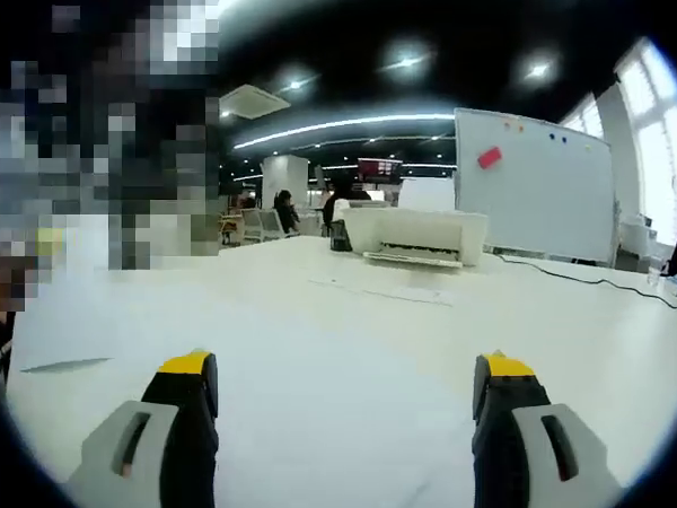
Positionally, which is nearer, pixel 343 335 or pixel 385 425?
pixel 385 425

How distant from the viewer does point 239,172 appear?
5.182 m

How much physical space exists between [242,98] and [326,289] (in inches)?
129.20

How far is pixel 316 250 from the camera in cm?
79.7

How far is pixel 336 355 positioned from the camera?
221mm

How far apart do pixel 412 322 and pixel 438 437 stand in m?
0.185

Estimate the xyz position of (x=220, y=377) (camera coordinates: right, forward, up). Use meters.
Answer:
(-0.105, 0.171, -0.109)

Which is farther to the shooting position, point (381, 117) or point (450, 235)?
point (381, 117)

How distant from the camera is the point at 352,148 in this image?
17.270 ft

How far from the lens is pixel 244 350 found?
218mm

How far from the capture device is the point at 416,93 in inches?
112.42

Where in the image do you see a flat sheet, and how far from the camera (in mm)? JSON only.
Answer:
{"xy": [380, 289], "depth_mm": 421}

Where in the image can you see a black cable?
[594, 282]

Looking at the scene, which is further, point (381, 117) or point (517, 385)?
point (381, 117)

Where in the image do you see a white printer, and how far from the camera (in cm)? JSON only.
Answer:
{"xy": [418, 237], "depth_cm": 65.5}

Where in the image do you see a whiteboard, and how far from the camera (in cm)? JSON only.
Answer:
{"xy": [536, 181], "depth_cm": 68.7}

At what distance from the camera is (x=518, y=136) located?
0.686 m

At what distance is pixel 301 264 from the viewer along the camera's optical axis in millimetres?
599

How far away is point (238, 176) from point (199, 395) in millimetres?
5956

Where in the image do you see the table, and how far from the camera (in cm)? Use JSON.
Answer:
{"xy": [344, 339], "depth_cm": 25.3}

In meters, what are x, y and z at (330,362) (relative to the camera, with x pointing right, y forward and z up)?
(-0.009, 0.209, -0.103)

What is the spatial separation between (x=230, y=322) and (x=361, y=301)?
19.5cm
